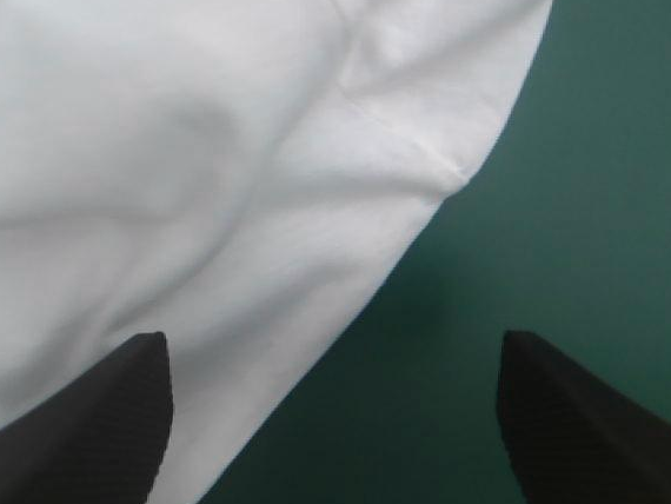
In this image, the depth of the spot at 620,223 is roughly 0.163 metres.
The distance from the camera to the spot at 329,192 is 0.150 metres.
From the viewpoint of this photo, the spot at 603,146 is 0.160 metres away.
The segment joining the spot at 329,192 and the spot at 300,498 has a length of 0.086 metres.
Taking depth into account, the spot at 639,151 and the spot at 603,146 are 0.011 metres apart.
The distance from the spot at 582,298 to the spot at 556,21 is 0.075 metres.
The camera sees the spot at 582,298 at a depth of 0.165 metres.
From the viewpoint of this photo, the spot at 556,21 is 0.153 metres away.
